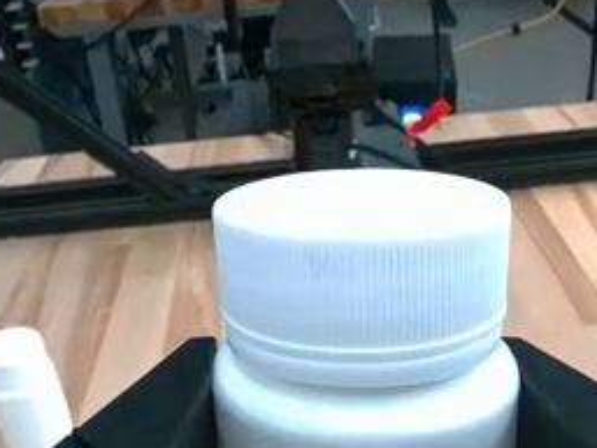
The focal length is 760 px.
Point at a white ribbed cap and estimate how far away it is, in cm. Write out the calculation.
Position in the image: (363, 251)
Opposite edges: (219, 278), (505, 278)
Size in pixels = 505 - 219 = 286 px
Physical size ≈ 3.3 cm
Depth = focal length × physical size / size in pixels = 760 × 3.3 / 286 = 8.8 cm
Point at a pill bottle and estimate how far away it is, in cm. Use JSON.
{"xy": [363, 374], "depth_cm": 8.4}
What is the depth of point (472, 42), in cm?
368.8
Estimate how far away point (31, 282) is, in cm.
61.2
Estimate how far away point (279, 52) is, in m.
0.596
